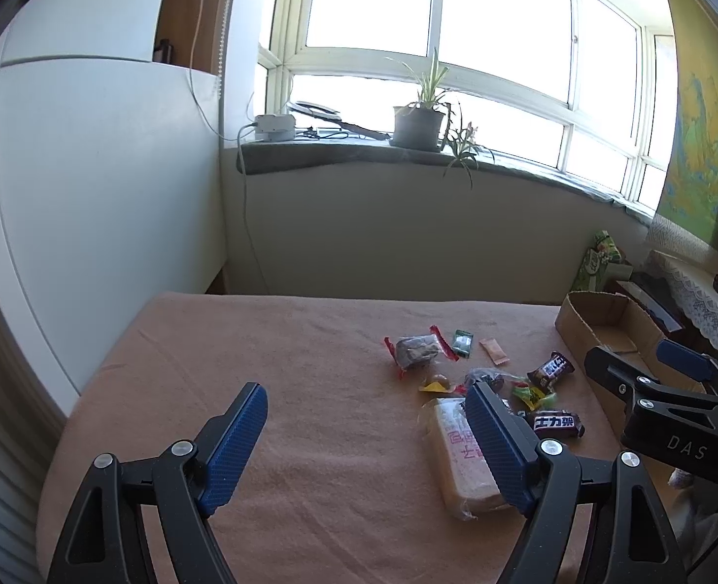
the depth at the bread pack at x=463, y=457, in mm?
206 millimetres
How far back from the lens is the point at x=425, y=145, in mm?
712 millimetres
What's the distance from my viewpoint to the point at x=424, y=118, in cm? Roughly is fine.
67 centimetres
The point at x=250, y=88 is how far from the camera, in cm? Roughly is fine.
75 centimetres
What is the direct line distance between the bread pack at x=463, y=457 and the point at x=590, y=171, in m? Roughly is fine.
2.03 metres
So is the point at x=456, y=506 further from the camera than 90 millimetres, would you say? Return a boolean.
True
